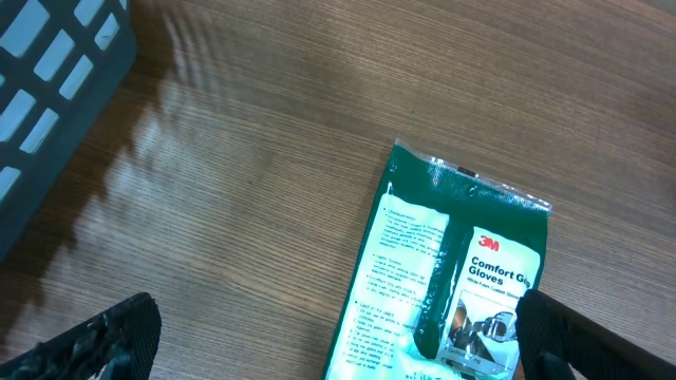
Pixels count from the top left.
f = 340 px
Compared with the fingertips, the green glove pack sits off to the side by 8 cm to the right.
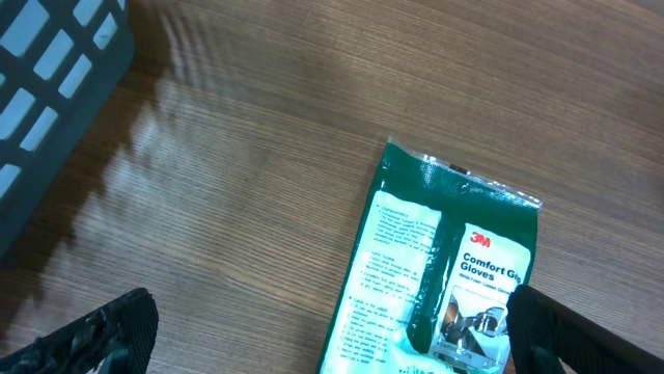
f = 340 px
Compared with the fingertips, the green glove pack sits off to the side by 8 cm to the right.
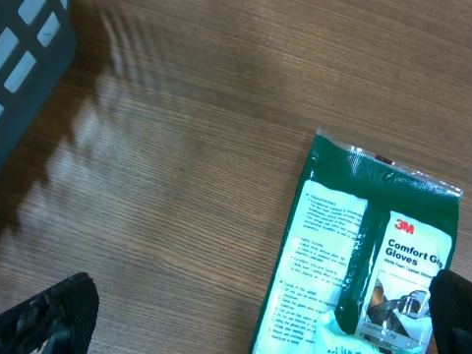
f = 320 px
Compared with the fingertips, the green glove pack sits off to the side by 8 cm to the right.
